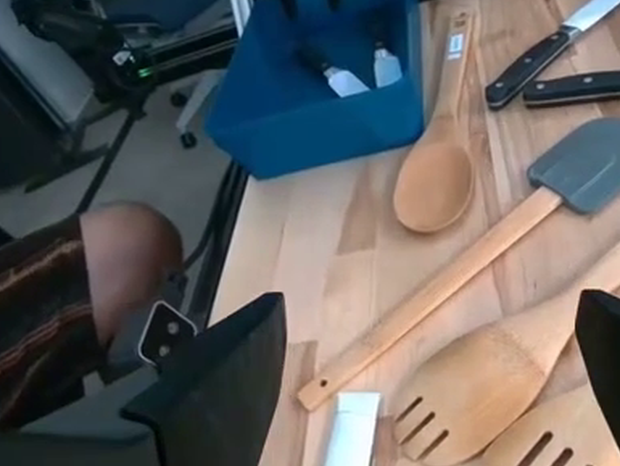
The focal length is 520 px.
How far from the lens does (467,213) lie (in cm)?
37.0

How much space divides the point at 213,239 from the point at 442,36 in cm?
31.3

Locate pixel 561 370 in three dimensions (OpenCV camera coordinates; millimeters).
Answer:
(139, 76, 273)

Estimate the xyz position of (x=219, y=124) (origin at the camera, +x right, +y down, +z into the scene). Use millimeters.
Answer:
(-79, -98, 486)

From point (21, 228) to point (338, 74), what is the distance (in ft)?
8.429

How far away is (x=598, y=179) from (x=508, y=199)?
2.47 inches

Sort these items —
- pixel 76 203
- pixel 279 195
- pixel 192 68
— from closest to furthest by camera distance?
pixel 279 195 → pixel 192 68 → pixel 76 203

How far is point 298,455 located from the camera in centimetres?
31.5

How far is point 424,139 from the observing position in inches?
17.11

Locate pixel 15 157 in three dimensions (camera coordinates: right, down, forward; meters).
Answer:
(-1.468, -0.386, 2.879)

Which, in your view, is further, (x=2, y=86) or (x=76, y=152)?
(x=76, y=152)

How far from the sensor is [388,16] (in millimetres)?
590

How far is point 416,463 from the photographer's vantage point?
0.280 metres

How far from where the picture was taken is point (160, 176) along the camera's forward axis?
7.966ft

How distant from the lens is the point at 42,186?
2905mm

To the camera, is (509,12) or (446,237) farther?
(509,12)

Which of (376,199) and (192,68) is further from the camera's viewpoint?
(192,68)

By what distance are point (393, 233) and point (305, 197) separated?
0.103 metres

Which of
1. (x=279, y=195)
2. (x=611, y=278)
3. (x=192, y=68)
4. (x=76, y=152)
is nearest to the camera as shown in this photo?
(x=611, y=278)

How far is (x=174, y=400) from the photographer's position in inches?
2.61

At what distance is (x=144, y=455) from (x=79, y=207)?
2751 millimetres

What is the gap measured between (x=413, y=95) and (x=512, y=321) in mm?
207

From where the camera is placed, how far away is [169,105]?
2.834 metres
